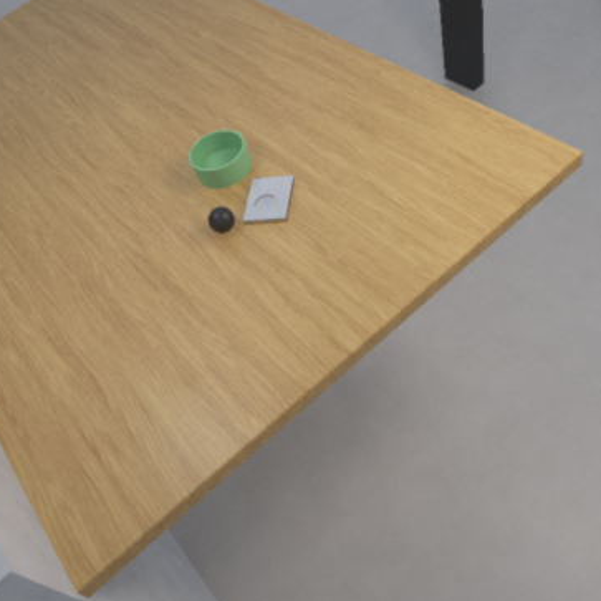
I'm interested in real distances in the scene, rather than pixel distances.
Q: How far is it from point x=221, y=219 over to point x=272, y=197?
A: About 10 cm
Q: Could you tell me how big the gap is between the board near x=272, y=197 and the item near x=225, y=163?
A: About 3 cm
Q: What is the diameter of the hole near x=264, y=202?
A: About 4 cm
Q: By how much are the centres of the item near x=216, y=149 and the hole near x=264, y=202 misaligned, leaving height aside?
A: About 14 cm
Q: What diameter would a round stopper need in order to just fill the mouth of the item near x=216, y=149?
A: About 9 cm
